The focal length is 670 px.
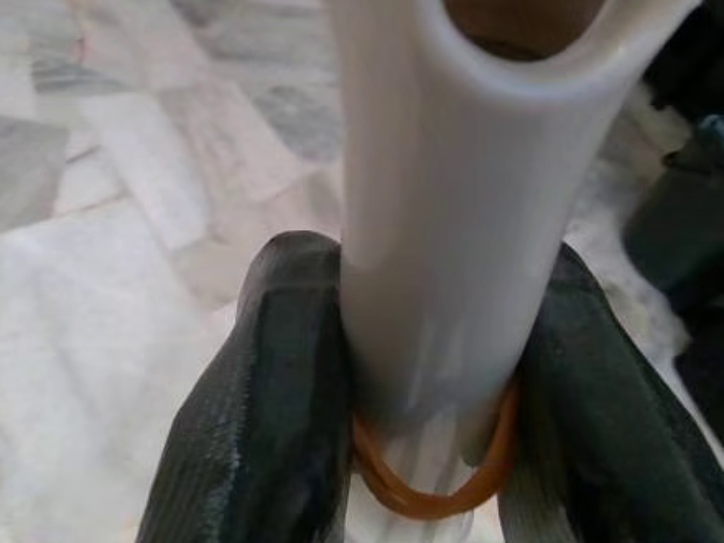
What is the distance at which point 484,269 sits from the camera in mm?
59

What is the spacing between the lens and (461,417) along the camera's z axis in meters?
0.071

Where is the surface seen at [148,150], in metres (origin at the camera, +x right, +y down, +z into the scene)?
(-0.348, -0.198, 1.086)

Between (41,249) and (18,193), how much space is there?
0.105 meters

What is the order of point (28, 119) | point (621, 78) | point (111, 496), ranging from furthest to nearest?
point (28, 119), point (111, 496), point (621, 78)

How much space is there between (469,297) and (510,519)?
1.30 inches

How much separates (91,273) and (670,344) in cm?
99.0

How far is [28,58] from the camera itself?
112.4 cm

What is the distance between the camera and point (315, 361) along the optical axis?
6.7cm

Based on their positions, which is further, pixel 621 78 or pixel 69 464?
pixel 69 464

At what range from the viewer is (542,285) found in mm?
65

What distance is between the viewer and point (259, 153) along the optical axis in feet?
3.826

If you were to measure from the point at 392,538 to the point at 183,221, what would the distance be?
0.979 metres

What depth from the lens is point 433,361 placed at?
0.215 feet

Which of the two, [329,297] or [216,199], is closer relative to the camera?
[329,297]

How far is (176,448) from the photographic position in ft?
0.204

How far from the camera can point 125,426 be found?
828 millimetres

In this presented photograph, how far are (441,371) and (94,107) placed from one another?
1.170m

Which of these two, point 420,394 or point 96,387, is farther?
point 96,387

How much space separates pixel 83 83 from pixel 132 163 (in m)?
0.203

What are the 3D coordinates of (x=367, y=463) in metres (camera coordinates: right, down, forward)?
(0.001, 0.021, 0.077)

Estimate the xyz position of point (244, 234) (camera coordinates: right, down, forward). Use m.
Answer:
(-0.183, -0.059, 1.046)

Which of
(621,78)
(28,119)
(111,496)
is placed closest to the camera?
(621,78)
